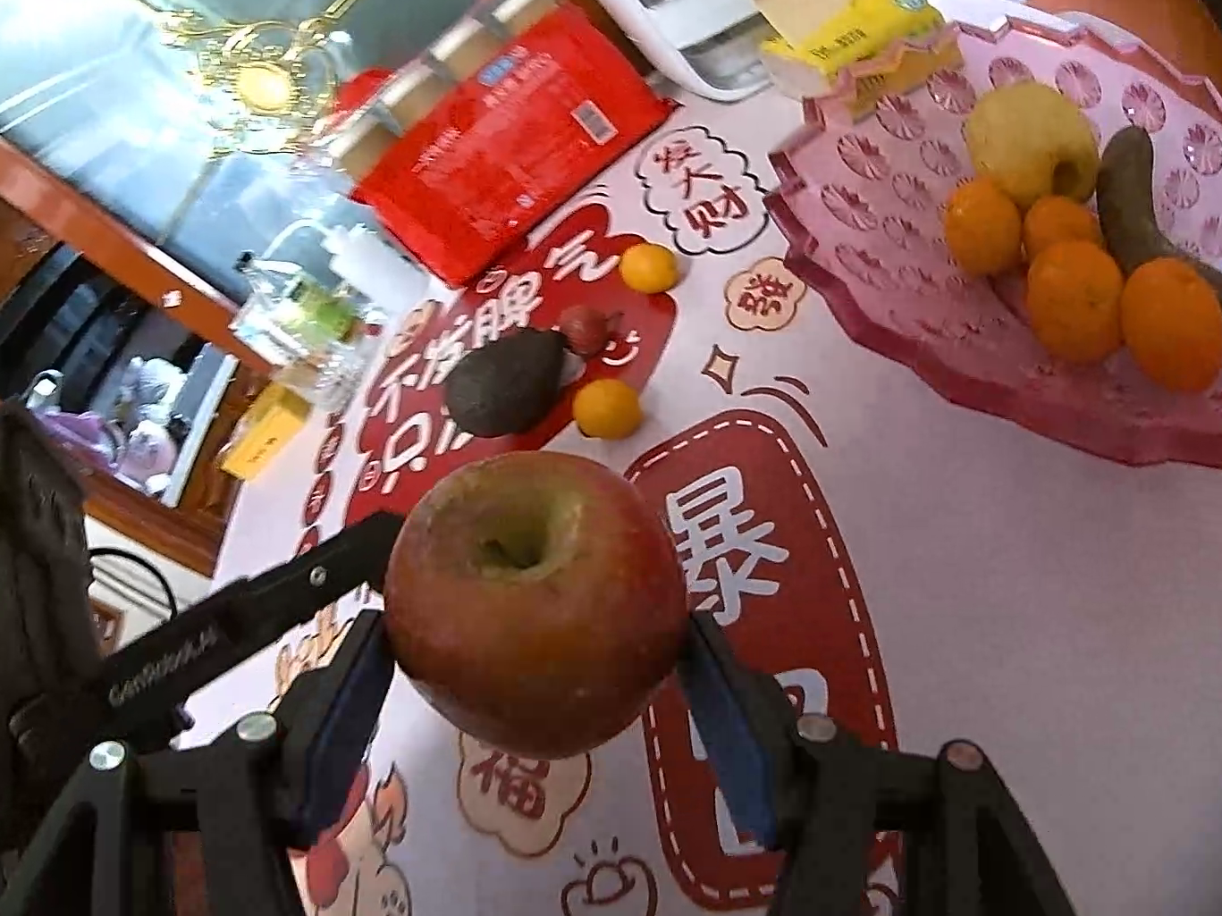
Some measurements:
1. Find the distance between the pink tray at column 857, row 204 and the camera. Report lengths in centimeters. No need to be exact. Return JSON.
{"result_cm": 19}
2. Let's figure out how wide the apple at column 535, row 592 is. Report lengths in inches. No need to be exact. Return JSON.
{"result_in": 2}
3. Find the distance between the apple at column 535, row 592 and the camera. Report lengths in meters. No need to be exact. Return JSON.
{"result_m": 0.09}
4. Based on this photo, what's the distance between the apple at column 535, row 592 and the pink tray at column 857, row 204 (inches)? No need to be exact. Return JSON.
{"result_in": 9}
